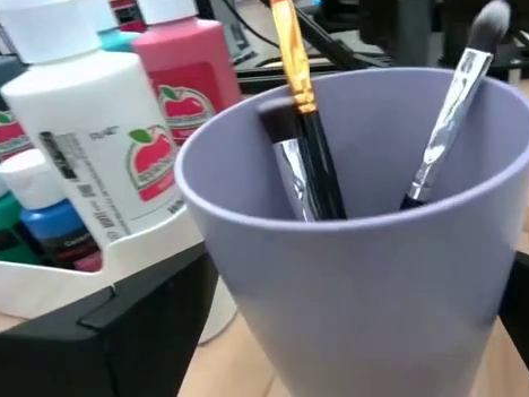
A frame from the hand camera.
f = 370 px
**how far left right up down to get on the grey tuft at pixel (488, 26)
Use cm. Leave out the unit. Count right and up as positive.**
3.1, 6.3

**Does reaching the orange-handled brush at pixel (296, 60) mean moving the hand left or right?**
left

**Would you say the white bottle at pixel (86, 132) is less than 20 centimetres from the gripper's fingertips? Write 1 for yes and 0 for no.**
1

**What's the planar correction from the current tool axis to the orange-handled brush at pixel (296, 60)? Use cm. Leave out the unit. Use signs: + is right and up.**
-1.7, 5.5

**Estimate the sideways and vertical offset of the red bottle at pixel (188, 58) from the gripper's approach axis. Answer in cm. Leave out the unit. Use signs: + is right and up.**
-7.6, 5.6

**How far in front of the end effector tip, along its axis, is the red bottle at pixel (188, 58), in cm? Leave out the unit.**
10.1

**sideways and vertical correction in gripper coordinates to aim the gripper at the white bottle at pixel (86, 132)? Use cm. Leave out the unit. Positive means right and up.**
-9.7, 3.0

